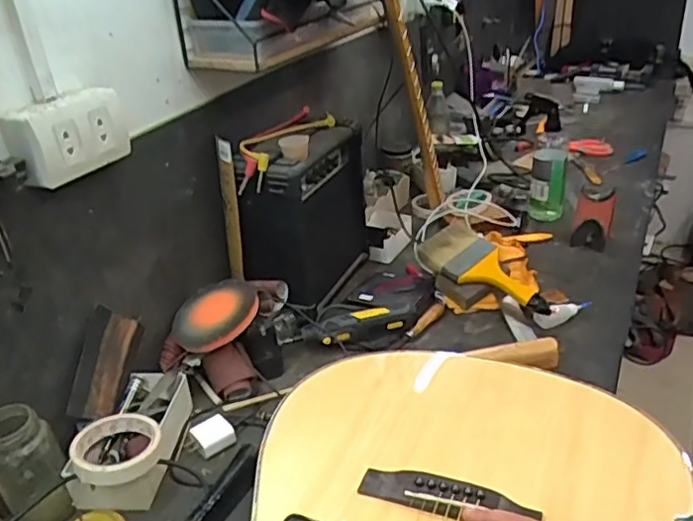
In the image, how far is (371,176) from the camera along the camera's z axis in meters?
1.325

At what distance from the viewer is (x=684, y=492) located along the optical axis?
519mm

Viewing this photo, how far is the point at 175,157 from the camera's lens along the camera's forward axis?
0.869 metres

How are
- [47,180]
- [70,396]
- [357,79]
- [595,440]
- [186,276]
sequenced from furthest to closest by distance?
1. [357,79]
2. [186,276]
3. [70,396]
4. [47,180]
5. [595,440]

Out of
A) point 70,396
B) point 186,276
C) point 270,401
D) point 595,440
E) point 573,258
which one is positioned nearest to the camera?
point 595,440

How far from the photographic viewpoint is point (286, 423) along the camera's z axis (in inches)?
23.94

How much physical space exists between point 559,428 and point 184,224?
0.583 m

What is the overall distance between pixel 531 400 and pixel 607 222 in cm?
59.9

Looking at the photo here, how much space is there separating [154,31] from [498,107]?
4.112ft

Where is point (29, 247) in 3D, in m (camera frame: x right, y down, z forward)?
(-0.348, -0.014, 0.684)

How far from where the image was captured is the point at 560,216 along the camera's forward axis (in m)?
1.257

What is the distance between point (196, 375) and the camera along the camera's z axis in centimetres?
89.9

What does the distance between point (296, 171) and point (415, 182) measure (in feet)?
2.022

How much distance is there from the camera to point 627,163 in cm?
143.9

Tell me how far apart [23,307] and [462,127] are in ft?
4.469

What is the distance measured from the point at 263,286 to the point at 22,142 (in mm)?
397

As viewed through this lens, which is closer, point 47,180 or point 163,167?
point 47,180

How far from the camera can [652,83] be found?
2021mm

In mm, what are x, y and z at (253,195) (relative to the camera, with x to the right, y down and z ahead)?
(-131, -91, 889)

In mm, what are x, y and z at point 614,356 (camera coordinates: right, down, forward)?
(376, 135, 865)

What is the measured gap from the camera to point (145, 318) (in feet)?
2.748

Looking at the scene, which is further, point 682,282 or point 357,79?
point 682,282
